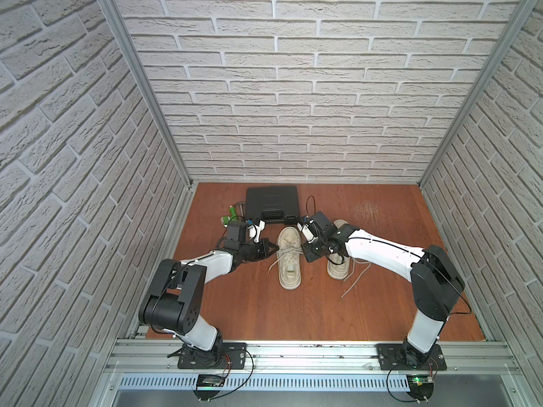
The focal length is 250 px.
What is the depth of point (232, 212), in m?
1.10
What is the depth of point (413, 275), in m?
0.47
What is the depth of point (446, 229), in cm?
109.0
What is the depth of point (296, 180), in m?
1.26
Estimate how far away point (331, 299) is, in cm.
87.1
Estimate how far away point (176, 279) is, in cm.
51.6
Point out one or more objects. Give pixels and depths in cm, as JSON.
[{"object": "black plastic tool case", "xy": [277, 202], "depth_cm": 110.1}, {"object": "aluminium front rail frame", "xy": [484, 374], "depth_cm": 75.3}]
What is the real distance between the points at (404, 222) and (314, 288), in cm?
51.1
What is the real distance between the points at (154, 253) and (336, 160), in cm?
88.9
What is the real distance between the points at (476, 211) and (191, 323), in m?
0.99
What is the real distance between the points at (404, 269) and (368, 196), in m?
0.71
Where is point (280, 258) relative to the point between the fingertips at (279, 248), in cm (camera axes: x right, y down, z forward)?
0.6, 3.7, 0.3
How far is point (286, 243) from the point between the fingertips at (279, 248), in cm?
5.2
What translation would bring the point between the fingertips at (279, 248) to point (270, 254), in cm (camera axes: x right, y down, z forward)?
-2.5, 1.0, -5.8
